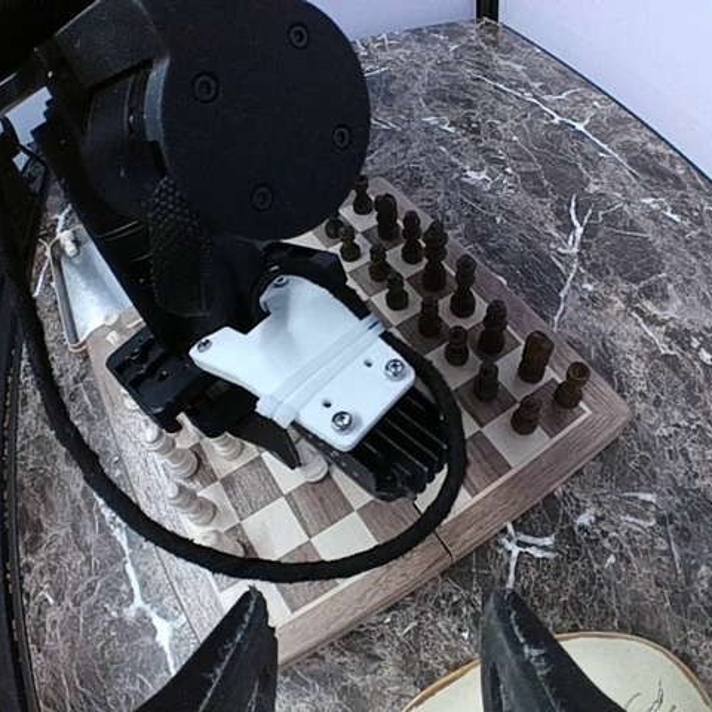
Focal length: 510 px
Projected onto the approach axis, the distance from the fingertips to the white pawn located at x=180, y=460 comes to 16 cm.
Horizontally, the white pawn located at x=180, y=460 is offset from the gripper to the left.
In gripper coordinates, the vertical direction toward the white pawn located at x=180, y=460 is down.
